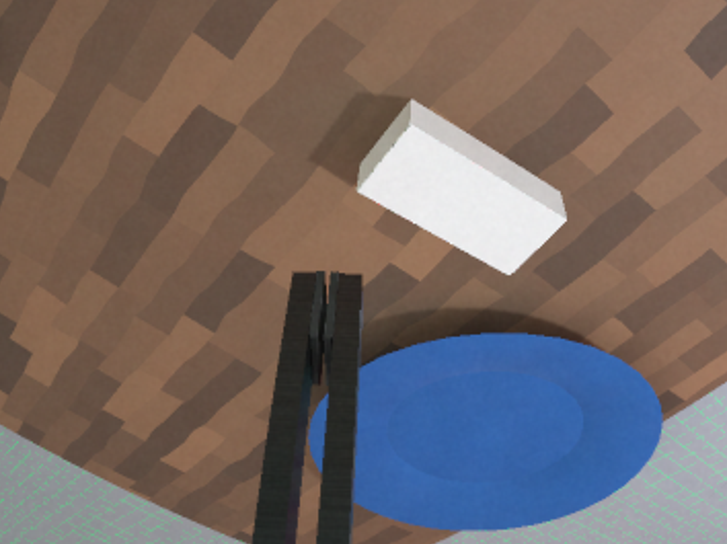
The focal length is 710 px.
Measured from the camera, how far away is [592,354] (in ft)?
0.936

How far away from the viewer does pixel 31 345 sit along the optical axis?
0.339m

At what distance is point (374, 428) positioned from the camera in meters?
0.344

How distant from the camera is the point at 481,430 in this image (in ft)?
1.130

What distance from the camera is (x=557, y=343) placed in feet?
0.926

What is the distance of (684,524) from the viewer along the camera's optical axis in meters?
0.421

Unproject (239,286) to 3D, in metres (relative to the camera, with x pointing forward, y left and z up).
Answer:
(0.295, 0.052, -0.006)

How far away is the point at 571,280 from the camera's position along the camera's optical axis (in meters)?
0.279

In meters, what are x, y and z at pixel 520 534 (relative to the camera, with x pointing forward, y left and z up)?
(0.431, -0.099, -0.171)

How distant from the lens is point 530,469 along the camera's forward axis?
0.367m
